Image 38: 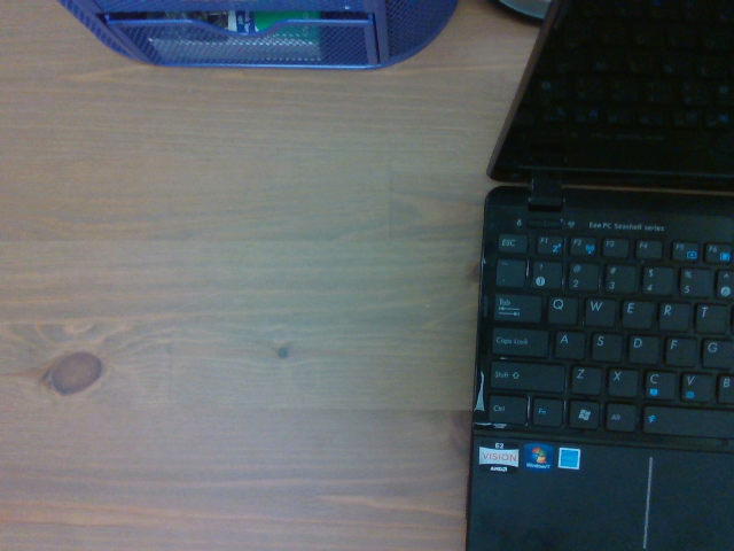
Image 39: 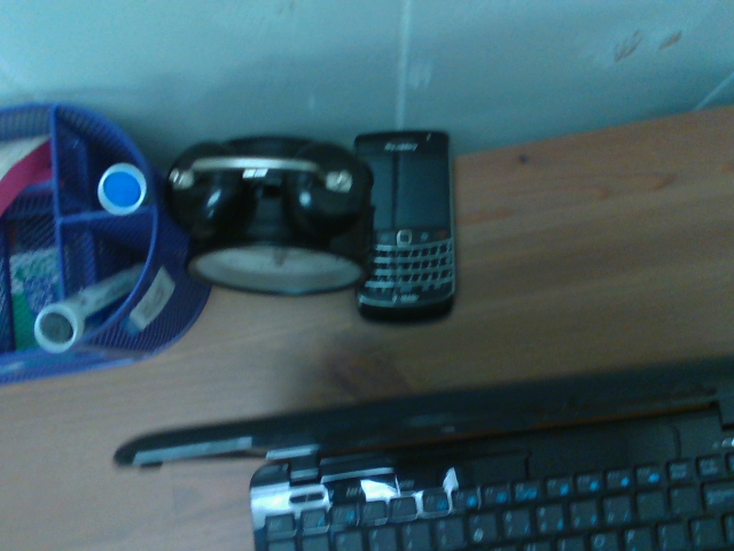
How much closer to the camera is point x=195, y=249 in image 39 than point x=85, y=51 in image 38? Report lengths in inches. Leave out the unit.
2.1
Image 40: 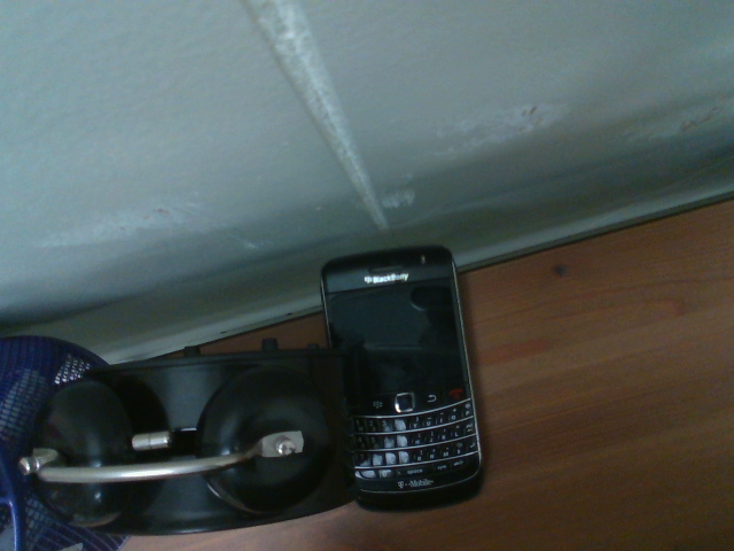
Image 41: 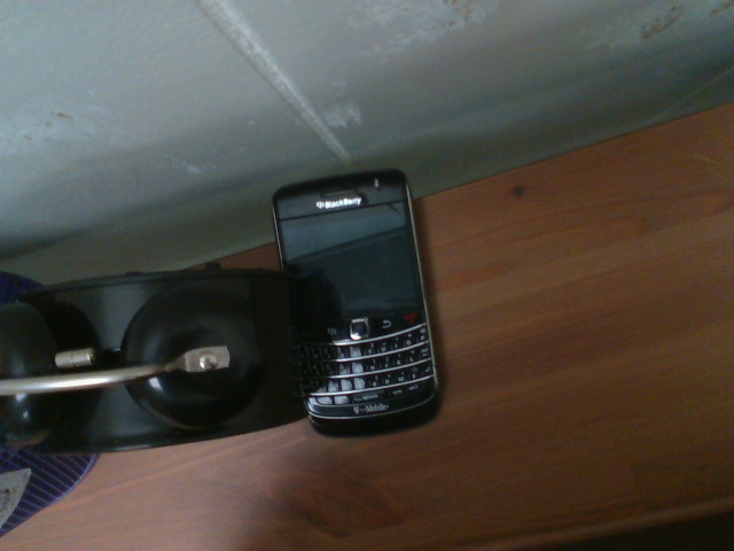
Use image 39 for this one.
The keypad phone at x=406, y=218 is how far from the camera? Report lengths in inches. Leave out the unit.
15.7
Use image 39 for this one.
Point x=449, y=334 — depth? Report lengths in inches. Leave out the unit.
15.8
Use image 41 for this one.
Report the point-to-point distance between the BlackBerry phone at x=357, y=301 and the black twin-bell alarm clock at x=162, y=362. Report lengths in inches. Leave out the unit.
4.3
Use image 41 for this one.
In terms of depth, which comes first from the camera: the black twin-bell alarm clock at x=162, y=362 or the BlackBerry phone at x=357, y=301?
black twin-bell alarm clock
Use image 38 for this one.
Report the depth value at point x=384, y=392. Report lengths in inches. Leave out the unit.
14.4
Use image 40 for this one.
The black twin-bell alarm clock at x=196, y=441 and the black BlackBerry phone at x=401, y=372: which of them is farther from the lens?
black BlackBerry phone
